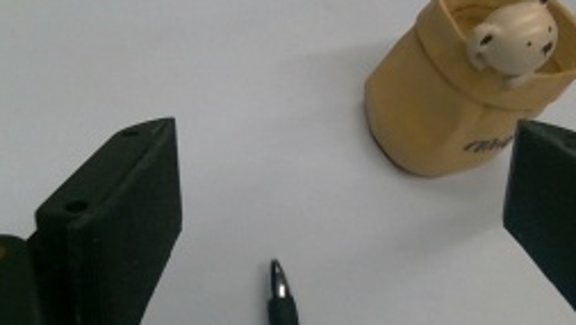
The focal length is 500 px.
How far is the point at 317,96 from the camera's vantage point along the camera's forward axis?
0.265m

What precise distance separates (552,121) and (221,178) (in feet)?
0.688

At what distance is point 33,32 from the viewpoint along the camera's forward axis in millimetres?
246

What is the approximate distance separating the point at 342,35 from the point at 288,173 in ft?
0.357

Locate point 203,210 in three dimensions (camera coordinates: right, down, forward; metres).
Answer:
(-0.036, 0.020, 0.215)

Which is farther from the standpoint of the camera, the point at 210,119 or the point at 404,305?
the point at 210,119

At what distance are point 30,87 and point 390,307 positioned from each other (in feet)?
0.617

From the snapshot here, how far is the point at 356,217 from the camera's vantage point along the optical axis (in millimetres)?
230

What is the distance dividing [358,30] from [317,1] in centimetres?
3.3

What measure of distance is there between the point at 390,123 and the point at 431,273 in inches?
2.85

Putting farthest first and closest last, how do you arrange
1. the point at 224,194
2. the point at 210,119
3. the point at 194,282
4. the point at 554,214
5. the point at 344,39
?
the point at 344,39
the point at 210,119
the point at 224,194
the point at 194,282
the point at 554,214

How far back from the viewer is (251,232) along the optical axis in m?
0.214

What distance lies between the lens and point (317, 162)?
0.792 feet

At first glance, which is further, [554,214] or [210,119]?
[210,119]

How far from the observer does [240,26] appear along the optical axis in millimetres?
281

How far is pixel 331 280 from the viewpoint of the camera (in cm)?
21.0

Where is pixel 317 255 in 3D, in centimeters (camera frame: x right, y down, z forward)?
(1.3, 4.0, 21.5)

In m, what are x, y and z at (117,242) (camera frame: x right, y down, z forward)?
(-0.026, 0.012, 0.076)

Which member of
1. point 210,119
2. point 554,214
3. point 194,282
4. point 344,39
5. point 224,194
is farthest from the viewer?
point 344,39

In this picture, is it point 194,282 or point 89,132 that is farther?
point 89,132

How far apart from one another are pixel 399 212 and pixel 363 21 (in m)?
0.135

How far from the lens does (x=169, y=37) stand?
0.265 metres

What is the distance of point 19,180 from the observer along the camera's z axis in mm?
204
